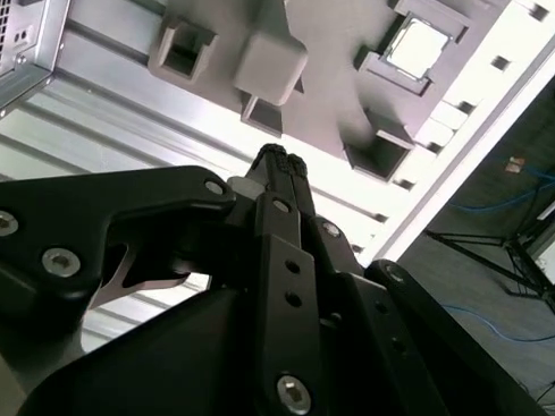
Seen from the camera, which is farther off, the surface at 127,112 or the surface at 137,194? surface at 127,112
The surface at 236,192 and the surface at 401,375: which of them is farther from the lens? surface at 236,192
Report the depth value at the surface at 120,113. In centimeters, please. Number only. 36.4
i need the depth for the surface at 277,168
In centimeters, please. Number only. 15.3
